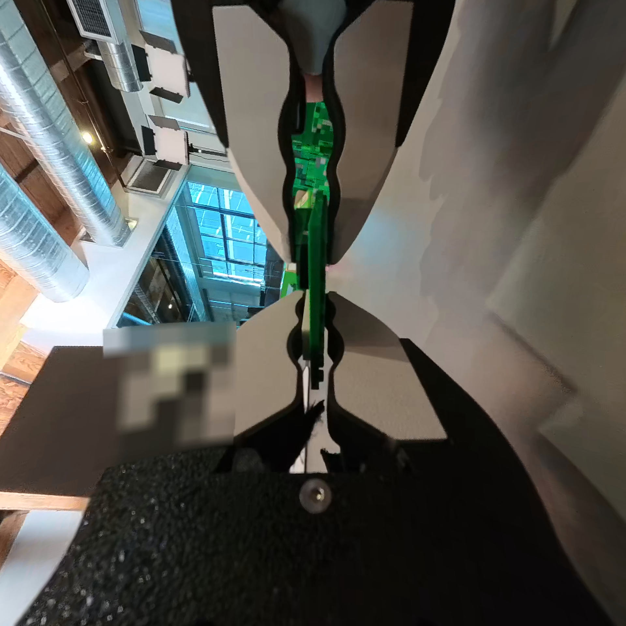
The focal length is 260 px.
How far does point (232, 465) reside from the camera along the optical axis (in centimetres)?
5.8

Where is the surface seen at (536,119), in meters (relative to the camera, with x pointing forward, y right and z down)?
(0.104, 0.088, -0.076)

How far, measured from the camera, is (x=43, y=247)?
2.255m

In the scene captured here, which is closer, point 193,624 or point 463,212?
point 193,624

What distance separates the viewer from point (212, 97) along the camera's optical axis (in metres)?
0.099

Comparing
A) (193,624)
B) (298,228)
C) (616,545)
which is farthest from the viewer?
(298,228)

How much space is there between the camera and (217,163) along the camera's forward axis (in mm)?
4100

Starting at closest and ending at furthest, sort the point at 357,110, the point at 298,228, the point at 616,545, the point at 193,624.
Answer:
the point at 193,624 → the point at 616,545 → the point at 357,110 → the point at 298,228

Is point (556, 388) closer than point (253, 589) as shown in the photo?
No

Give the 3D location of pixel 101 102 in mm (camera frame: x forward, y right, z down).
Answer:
(3396, -2734, -2722)

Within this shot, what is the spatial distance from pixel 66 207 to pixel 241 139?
450.2cm

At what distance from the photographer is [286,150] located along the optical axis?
11.1 cm

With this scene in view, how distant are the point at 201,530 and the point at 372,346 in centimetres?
6.7

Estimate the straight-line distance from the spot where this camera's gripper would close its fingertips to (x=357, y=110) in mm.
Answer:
83

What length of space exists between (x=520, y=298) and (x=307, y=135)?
52.7 cm

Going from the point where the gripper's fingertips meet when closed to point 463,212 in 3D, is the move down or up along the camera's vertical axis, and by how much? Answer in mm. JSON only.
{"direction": "up", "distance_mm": 44}

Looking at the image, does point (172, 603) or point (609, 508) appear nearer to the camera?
point (172, 603)

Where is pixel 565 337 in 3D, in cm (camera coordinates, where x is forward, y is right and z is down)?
(8.3, 8.0, 0.8)

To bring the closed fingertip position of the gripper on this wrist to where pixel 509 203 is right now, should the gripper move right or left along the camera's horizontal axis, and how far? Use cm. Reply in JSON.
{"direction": "right", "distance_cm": 8.2}

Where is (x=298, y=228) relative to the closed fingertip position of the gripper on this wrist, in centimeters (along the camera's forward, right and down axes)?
(-2.0, -0.7, -3.1)

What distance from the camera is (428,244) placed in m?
0.167

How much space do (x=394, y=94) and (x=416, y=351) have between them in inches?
3.73

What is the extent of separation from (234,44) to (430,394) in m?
0.134

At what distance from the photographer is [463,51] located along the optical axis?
15.9 cm

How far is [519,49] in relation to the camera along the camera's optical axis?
0.117 metres

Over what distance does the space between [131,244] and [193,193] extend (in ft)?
7.477

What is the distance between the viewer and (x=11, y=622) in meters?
2.434
